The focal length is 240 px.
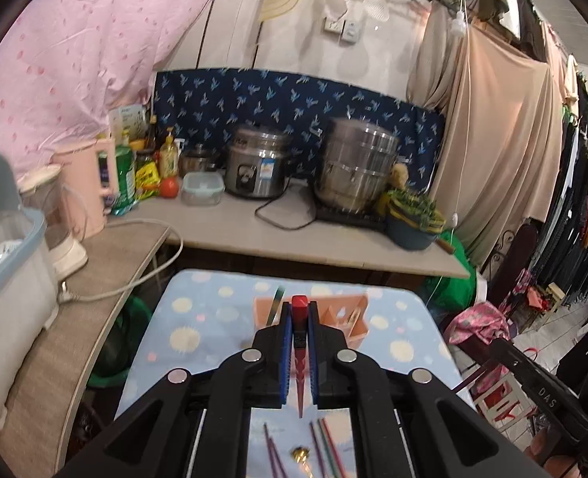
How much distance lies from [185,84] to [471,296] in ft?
5.52

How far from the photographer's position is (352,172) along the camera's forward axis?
0.76 meters

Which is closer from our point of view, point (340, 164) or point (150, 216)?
point (150, 216)

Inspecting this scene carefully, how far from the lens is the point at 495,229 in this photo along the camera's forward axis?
102.0cm

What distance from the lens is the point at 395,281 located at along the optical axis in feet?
2.93

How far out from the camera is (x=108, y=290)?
36.9cm

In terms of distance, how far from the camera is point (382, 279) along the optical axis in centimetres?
89.8

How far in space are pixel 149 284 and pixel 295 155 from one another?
0.85 meters

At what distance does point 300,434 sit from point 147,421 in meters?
0.36

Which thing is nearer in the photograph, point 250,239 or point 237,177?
point 250,239

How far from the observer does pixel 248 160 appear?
812mm

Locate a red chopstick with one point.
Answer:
(299, 344)

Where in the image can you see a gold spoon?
(299,454)

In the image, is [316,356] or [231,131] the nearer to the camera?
[316,356]

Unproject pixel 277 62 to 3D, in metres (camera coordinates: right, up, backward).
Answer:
(-0.084, 0.852, -0.943)

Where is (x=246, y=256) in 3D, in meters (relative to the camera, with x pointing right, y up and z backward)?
(-0.147, -0.055, -0.746)

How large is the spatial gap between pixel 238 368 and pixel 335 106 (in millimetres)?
1130

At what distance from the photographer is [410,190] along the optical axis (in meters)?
1.06

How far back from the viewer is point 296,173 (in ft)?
3.90
